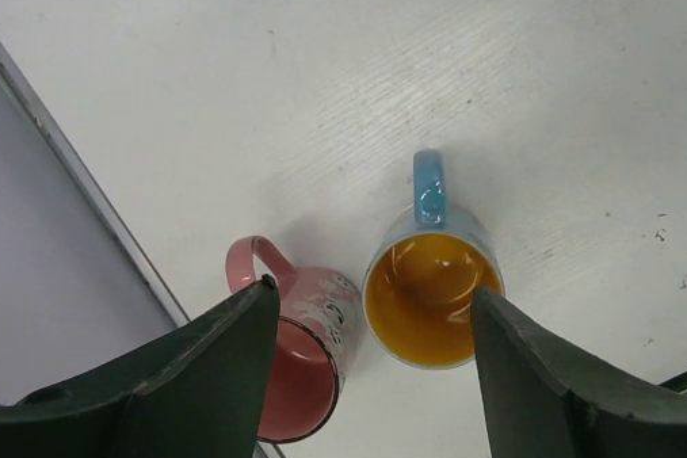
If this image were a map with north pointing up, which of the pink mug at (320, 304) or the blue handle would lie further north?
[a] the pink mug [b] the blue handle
b

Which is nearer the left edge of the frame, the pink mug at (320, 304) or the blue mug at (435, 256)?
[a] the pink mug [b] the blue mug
a

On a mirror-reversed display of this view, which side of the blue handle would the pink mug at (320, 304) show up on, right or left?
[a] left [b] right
b

